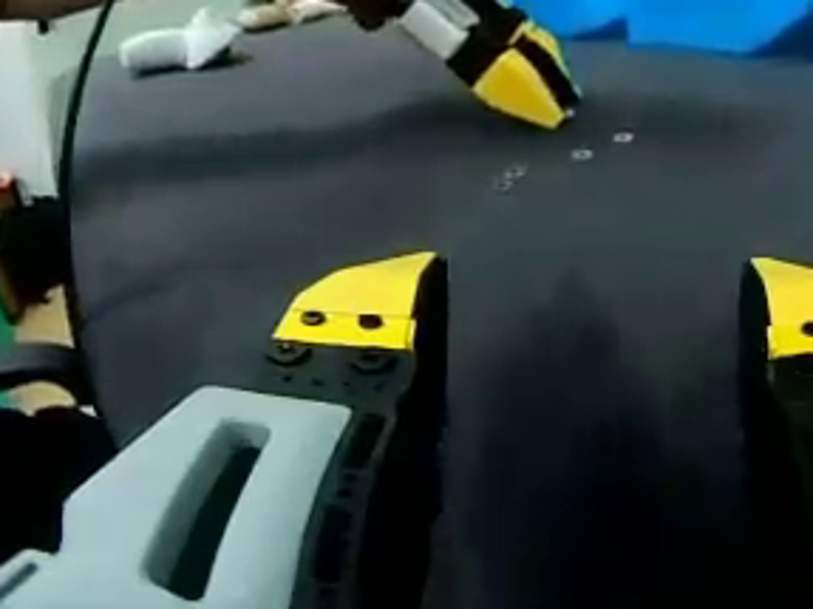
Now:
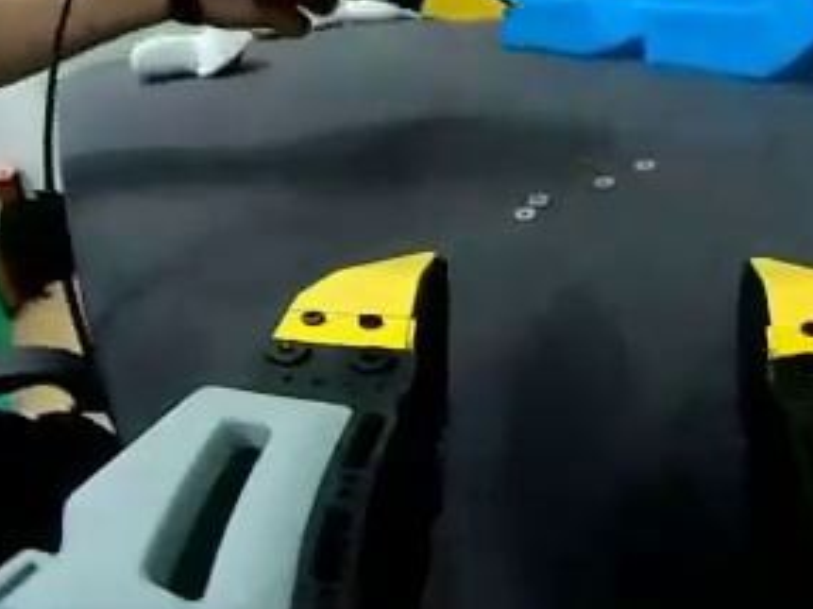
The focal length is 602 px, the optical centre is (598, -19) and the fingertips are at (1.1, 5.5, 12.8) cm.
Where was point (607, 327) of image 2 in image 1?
[602, 318]
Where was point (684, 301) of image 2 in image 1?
[677, 292]
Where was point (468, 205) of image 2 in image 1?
[461, 193]
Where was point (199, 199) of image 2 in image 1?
[195, 193]
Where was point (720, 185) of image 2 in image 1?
[707, 166]
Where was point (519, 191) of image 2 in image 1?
[500, 169]
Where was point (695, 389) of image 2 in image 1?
[689, 381]
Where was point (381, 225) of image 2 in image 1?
[376, 219]
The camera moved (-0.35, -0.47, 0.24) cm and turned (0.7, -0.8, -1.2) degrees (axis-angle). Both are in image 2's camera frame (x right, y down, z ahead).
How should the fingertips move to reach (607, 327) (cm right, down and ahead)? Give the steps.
In image 1: (602, 318)
Lens distortion: too large to triangulate
Depth ~ 17.2 cm
Right of the camera ~ 0.3 cm
Down from the camera ~ 11.2 cm
From the fingertips = (right, down, depth) - fingertips = (0.3, 11.2, 17.2) - (1.1, 5.5, 12.8) = (-0.8, 5.7, 4.4) cm
Between the fingers? no
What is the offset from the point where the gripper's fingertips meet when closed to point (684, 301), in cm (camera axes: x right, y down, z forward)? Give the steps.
In image 1: (677, 292)
Lens distortion: too large to triangulate
Depth ~ 18.3 cm
Right of the camera ~ 2.9 cm
Down from the camera ~ 10.9 cm
From the fingertips = (right, down, depth) - fingertips = (2.9, 10.9, 18.3) - (1.1, 5.5, 12.8) = (1.8, 5.4, 5.5) cm
Between the fingers? no
